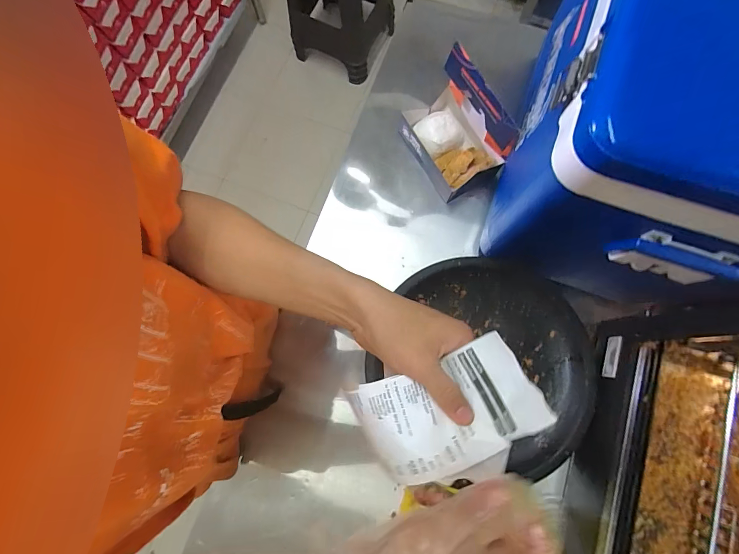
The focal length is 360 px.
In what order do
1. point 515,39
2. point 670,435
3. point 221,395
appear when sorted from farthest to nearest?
1. point 515,39
2. point 670,435
3. point 221,395

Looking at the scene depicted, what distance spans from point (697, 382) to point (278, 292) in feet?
1.795

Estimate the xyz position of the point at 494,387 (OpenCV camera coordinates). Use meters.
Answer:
(0.096, 0.085, 0.273)

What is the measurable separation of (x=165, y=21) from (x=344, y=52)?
0.675 meters

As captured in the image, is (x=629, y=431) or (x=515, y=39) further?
(x=515, y=39)

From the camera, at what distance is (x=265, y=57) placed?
5.311 ft

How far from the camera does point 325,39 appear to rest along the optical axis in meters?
1.504

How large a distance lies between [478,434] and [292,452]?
53.6 cm

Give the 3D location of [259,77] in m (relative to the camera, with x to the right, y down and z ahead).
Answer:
(-0.505, -0.917, 1.640)

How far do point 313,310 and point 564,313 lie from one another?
449 millimetres

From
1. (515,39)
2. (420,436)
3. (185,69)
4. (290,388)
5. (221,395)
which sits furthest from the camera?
(515,39)

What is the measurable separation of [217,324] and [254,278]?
7.4 cm

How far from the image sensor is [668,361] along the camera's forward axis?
1.535 feet

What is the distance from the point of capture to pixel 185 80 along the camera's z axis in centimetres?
134.6

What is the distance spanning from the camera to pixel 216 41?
149.6 cm

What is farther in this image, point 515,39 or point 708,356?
point 515,39

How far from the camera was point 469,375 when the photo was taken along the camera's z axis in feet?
0.925

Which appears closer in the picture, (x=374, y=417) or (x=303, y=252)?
(x=374, y=417)

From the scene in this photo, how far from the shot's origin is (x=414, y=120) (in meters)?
0.664

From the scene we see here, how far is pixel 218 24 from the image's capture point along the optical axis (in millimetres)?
1453

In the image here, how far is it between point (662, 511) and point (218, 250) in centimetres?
59.5

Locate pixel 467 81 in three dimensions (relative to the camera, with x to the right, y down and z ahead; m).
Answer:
(0.151, -0.302, 0.552)

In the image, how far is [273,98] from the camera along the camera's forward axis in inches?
64.96
